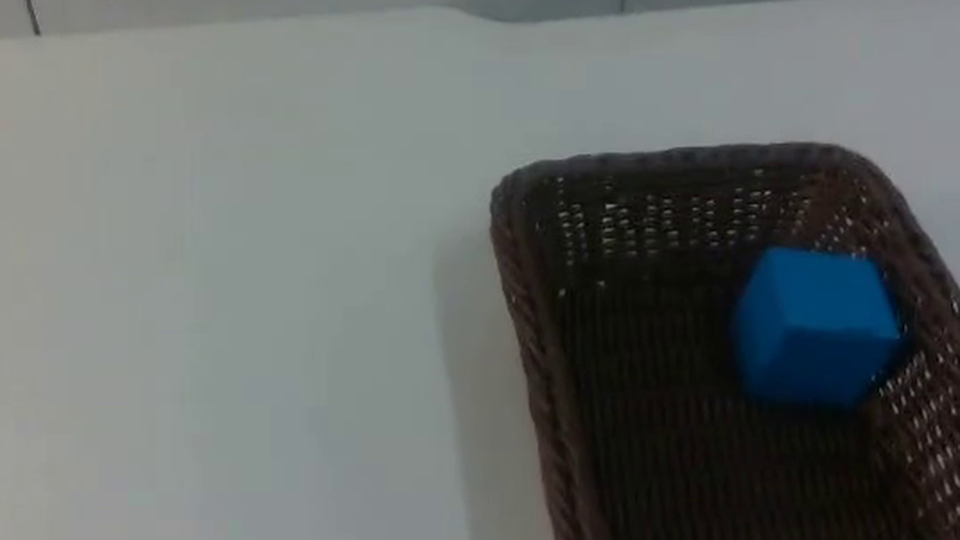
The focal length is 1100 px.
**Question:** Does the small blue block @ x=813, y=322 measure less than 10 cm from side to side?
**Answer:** yes

